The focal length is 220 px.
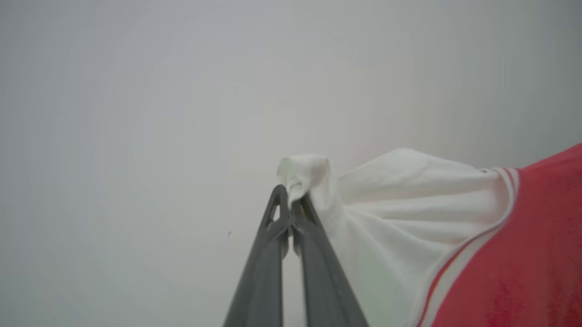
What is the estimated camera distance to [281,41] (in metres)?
0.38
